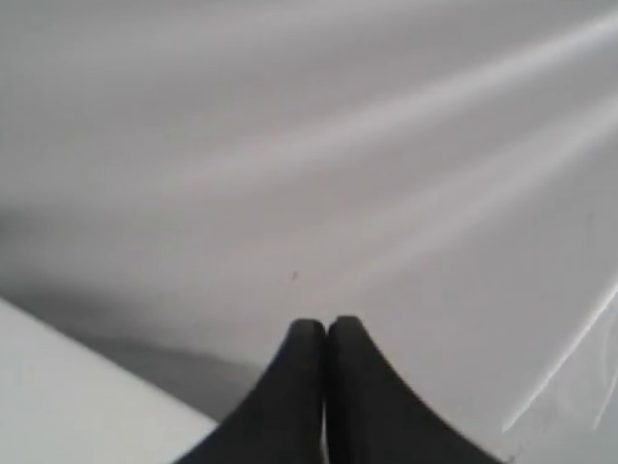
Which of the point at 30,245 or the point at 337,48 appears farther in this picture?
the point at 30,245

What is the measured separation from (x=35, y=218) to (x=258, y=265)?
0.901 feet

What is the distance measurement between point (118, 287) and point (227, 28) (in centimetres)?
35.3

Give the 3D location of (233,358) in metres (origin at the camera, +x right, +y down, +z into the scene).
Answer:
(-0.103, 0.173, 0.843)

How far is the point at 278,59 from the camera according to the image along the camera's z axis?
68.7 cm

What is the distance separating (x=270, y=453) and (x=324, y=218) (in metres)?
0.691

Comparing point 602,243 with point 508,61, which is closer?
point 508,61

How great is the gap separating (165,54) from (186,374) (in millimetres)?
427

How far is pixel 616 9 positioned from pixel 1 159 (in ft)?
2.286

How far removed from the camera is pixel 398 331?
82.0cm

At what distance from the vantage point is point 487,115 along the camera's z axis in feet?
2.259

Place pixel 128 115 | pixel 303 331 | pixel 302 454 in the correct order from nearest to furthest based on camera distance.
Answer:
pixel 302 454 < pixel 303 331 < pixel 128 115

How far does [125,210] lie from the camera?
0.753m

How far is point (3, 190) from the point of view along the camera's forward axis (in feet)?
2.426

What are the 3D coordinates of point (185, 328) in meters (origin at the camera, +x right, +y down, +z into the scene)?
(-0.165, 0.128, 0.821)

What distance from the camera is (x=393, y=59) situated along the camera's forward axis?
0.676m

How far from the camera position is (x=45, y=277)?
2.581 feet

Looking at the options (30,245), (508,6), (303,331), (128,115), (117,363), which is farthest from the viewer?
(117,363)

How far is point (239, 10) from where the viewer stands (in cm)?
67.1

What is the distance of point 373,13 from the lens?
66.1 centimetres

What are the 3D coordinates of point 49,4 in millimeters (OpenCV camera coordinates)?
(-279, -245, 668)

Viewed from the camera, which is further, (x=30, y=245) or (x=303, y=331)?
(x=30, y=245)

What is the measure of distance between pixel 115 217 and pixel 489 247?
18.21 inches
